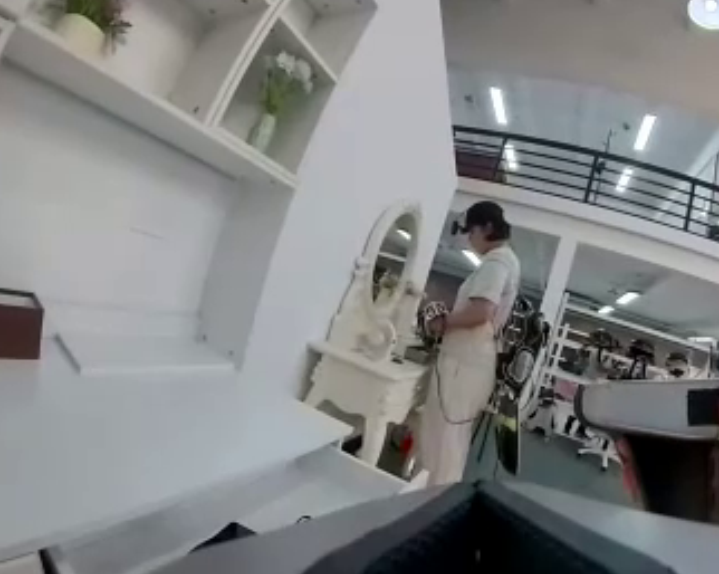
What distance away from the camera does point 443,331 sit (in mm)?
1584

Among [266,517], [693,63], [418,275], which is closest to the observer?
[266,517]

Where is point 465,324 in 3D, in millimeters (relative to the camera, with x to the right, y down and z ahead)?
(480, 175, 1484)

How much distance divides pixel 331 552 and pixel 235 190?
1.10 metres

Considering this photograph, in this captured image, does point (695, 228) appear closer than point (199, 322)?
No

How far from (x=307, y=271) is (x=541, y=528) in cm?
138.6

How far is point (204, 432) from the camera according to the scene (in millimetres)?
578

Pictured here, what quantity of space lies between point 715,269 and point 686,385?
4.30m

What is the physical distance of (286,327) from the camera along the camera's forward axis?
1.40 meters

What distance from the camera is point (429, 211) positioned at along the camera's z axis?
88.39 inches

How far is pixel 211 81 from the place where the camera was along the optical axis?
69.5cm

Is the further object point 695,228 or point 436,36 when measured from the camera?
point 695,228

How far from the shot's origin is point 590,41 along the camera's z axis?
134.48 inches

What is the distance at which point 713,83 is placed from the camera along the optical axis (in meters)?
2.52

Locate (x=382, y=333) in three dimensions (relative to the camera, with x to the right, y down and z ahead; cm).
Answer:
(9.9, 20.8, 149.8)

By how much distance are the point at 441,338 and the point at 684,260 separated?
332.0 centimetres

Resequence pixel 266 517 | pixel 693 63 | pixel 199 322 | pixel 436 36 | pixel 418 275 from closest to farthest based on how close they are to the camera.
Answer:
pixel 266 517, pixel 199 322, pixel 436 36, pixel 418 275, pixel 693 63

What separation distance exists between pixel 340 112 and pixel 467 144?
3.62m

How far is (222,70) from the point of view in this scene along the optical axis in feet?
2.24

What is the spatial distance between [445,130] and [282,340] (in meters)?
1.68

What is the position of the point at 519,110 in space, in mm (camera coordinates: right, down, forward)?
(2408, -2957, 4706)

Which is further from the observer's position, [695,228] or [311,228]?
[695,228]

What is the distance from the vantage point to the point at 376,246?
172.7 cm
